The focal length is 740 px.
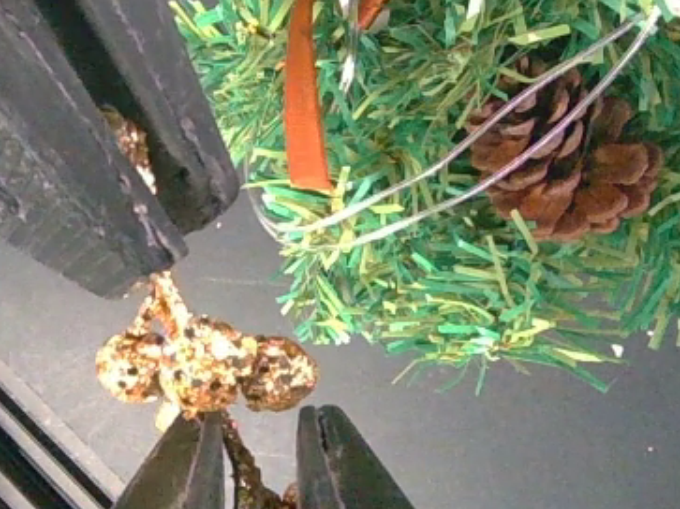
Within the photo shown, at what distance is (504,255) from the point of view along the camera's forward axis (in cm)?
17.7

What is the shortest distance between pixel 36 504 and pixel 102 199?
1.249 ft

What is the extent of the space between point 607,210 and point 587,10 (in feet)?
0.16

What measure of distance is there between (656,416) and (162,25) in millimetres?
377

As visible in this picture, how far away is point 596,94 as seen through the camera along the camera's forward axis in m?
0.15

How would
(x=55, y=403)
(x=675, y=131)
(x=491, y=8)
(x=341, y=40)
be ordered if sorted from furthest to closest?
(x=55, y=403), (x=675, y=131), (x=341, y=40), (x=491, y=8)

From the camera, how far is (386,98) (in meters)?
0.15

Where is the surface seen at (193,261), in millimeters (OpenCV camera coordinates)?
(-79, 4, 393)

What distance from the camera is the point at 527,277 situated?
178mm

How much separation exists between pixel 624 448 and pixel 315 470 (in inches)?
13.74

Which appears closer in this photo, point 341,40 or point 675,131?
point 341,40

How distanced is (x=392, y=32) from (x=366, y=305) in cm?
8.6

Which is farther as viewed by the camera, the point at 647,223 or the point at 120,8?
the point at 647,223

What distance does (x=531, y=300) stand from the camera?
176 millimetres

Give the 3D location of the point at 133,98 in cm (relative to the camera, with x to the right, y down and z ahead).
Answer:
(-2.1, -1.6, 7.2)

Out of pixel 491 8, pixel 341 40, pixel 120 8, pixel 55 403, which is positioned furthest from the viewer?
pixel 55 403

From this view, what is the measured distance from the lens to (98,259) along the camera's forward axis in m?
0.07

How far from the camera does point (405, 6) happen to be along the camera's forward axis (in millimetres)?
140

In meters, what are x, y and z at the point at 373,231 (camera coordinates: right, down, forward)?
(0.007, -0.005, 0.157)

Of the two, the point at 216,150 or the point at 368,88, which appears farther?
the point at 368,88

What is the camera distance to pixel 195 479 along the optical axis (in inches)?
2.82

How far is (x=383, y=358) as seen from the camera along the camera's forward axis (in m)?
0.39

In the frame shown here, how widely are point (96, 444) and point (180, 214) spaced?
0.35m
